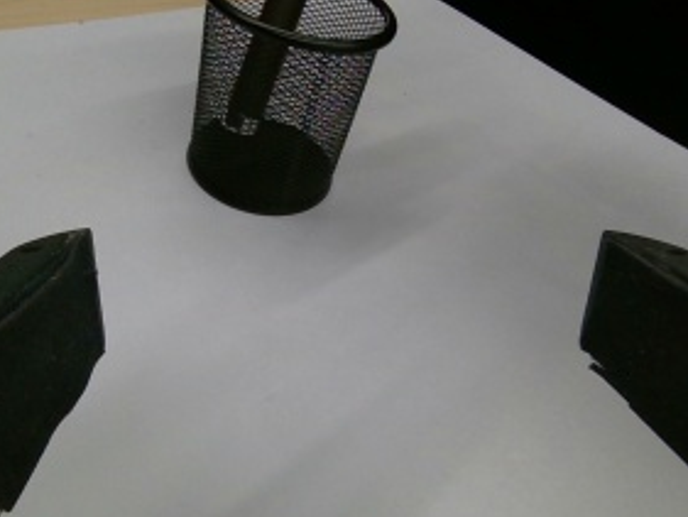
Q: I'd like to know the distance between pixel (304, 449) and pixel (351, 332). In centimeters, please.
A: 6.1 cm.
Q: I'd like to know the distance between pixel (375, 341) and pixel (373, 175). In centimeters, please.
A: 12.5 cm.
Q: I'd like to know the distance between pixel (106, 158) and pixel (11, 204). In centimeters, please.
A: 5.6 cm.
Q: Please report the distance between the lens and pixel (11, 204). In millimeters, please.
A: 233 mm.
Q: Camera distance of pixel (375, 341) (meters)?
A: 0.242 m.
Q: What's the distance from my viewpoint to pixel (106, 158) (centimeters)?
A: 27.3 cm.
